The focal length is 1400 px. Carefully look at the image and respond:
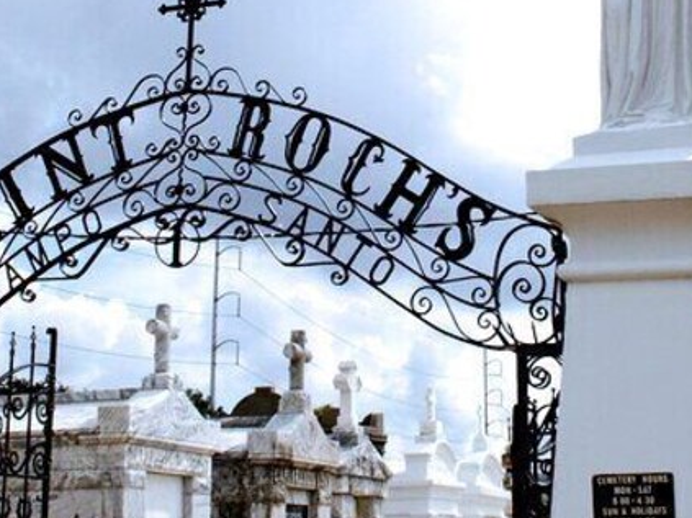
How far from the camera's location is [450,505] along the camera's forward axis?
24329 mm

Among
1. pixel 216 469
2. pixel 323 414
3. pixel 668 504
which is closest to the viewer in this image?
pixel 668 504

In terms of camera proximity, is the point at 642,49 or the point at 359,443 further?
the point at 359,443

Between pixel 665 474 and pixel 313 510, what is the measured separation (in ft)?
43.0

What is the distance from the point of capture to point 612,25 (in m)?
6.22

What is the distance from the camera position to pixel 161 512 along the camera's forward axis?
47.9 feet

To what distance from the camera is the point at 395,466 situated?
24.0 m

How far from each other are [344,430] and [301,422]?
3.36 meters

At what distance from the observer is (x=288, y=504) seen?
58.5ft

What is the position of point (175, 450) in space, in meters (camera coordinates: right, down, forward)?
(-1.78, 2.00, 14.66)

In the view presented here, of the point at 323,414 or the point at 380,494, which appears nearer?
the point at 380,494

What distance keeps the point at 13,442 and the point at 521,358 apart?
8.82 meters

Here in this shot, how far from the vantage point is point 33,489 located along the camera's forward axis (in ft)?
47.2

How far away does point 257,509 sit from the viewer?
1714 centimetres

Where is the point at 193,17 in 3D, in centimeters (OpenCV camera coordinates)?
(-85, -136, 778)

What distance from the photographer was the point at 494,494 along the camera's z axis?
2632 centimetres

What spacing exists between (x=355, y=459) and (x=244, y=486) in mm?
3572

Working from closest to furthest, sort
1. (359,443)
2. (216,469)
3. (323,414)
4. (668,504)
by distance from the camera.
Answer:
(668,504), (216,469), (359,443), (323,414)

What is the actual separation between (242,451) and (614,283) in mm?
11738

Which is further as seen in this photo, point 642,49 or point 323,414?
point 323,414

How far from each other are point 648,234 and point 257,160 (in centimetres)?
231

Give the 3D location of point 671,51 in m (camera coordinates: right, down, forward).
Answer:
(1.39, -0.89, 6.10)

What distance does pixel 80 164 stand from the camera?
7628 millimetres
